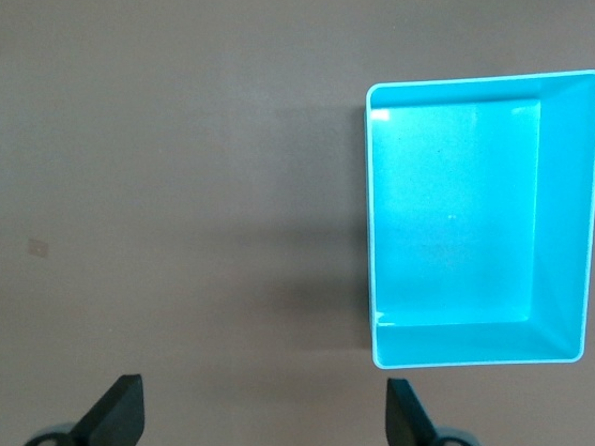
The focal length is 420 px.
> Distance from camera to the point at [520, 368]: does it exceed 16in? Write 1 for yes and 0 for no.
1
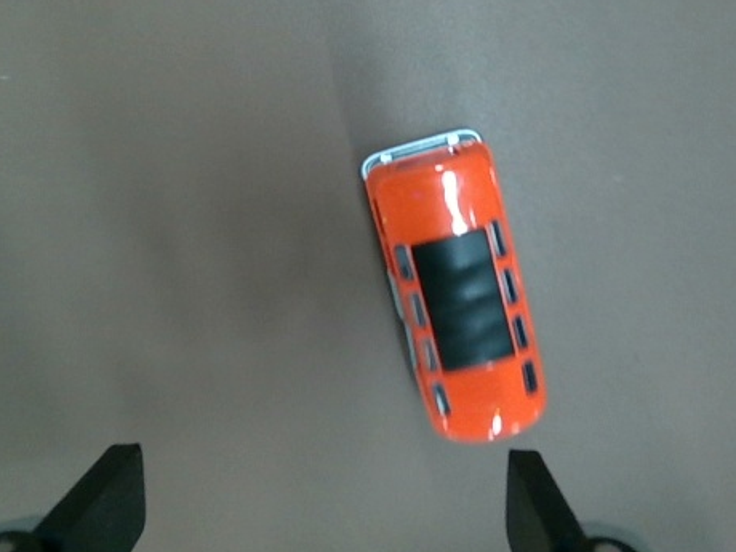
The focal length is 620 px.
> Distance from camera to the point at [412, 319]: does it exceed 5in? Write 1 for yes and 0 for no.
1
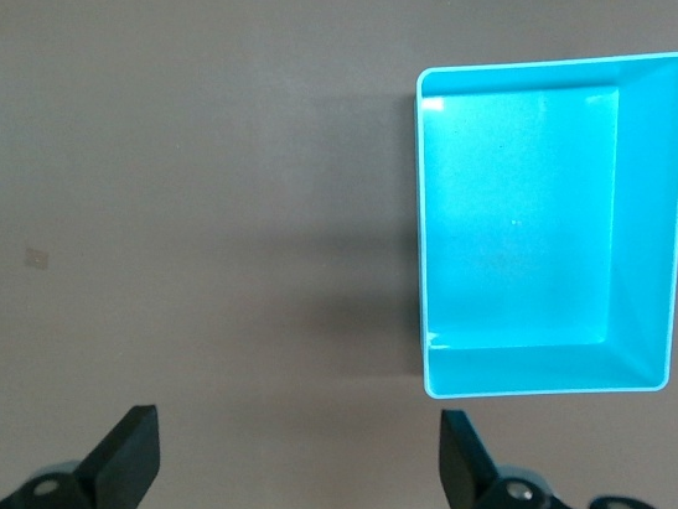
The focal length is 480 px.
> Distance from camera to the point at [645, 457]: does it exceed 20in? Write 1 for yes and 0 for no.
1
